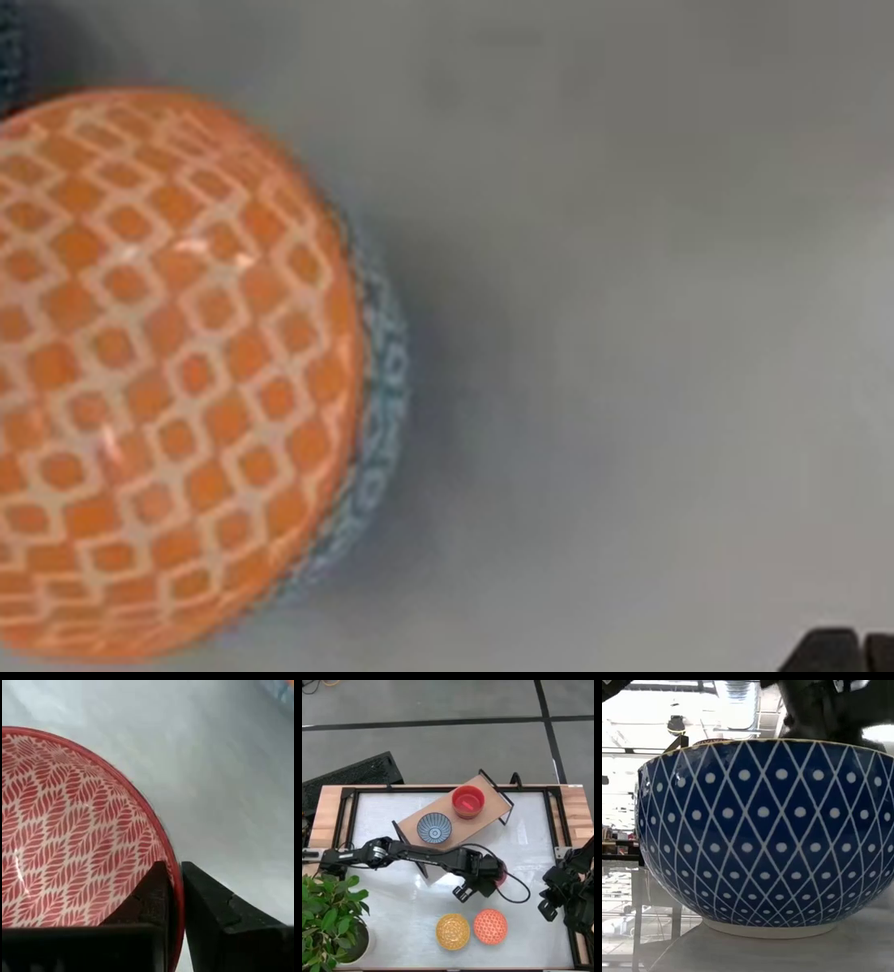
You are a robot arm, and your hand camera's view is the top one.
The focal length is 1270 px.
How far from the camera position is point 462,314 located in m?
0.317

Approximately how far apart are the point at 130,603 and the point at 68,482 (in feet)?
0.130

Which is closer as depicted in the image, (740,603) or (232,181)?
(740,603)

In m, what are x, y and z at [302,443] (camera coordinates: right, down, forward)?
(-0.032, 0.026, 0.320)

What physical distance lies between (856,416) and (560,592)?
80mm

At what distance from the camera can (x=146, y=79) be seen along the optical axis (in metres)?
0.365

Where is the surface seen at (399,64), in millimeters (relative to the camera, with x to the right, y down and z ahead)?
(-9, -65, 333)

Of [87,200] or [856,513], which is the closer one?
[856,513]

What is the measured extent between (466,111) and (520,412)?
0.074m

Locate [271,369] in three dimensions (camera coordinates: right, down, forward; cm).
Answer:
(-3.9, 0.9, 32.7)

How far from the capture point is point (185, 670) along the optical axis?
33.7 centimetres

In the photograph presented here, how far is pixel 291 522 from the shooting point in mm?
316

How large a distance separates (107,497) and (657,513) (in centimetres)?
13.3

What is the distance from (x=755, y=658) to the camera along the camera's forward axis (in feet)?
0.902

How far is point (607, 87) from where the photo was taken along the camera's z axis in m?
0.308

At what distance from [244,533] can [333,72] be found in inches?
4.51

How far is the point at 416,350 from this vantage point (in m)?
0.321

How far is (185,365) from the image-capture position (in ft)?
1.104

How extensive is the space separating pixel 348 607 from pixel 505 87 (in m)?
0.129

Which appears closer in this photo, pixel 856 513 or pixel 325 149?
pixel 856 513

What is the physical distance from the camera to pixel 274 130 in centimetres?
34.6
